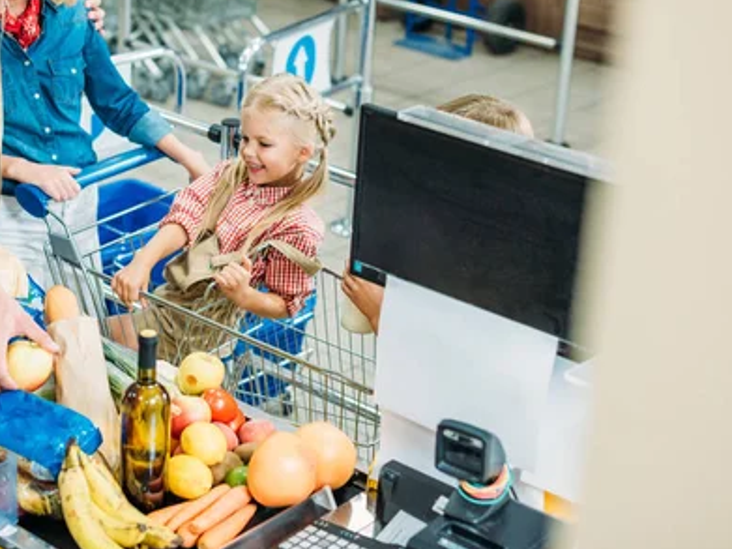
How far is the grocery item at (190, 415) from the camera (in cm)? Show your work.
Opposite edges: (180, 394), (180, 436)
Physical size ~ 6.7 cm
Size in pixels = 436 - 394 = 42 px
Focal length ~ 1370 px
Depth = focal length * physical size / size in pixels = 1370 * 6.7 / 42 = 218.5 cm
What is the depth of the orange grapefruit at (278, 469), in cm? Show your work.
Opposite edges: (282, 431), (282, 508)
Physical size ~ 11.6 cm
Size in pixels = 508 - 431 = 77 px
Depth = focal length * physical size / size in pixels = 1370 * 11.6 / 77 = 206.4 cm
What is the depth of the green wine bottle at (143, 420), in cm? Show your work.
Opposite edges: (146, 329), (145, 512)
Physical size ~ 27.6 cm
Size in pixels = sqrt((146 - 145)**2 + (512 - 329)**2) = 183 px
Depth = focal length * physical size / size in pixels = 1370 * 27.6 / 183 = 206.6 cm
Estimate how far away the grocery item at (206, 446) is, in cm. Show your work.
Opposite edges: (179, 443), (227, 444)
Physical size ~ 7.5 cm
Size in pixels = sqrt((227 - 179)**2 + (444 - 443)**2) = 48 px
Depth = focal length * physical size / size in pixels = 1370 * 7.5 / 48 = 214.1 cm
